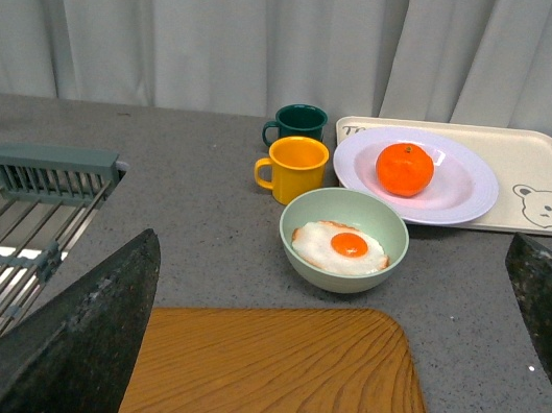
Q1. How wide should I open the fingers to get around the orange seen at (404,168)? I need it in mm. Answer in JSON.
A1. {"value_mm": 76}

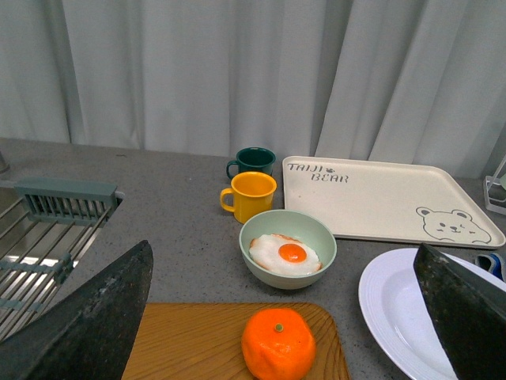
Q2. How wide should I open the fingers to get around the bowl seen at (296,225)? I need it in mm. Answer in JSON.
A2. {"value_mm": 132}

